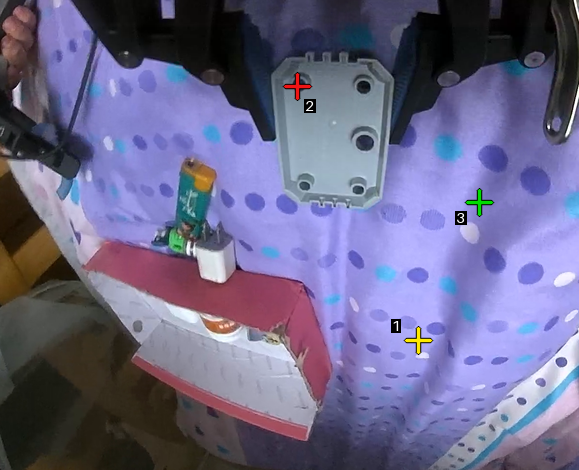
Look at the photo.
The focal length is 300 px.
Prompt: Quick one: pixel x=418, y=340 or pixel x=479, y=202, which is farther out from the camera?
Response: Pixel x=418, y=340

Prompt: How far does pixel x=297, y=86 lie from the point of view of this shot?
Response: 10.3 centimetres

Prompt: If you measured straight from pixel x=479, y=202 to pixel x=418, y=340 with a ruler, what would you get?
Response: 12.0 centimetres

